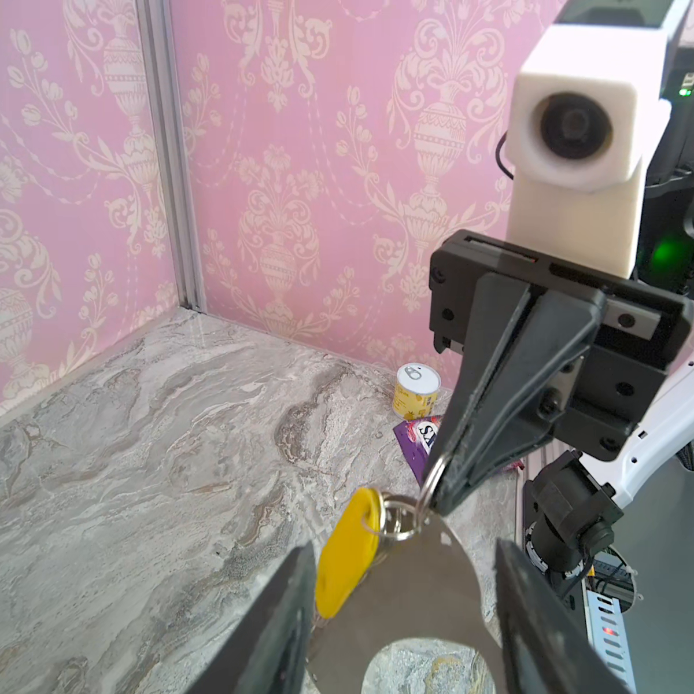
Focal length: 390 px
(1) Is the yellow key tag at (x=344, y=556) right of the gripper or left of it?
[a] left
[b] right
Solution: [a] left
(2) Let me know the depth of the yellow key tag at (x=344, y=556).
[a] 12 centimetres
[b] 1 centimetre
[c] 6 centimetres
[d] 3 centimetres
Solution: [a] 12 centimetres
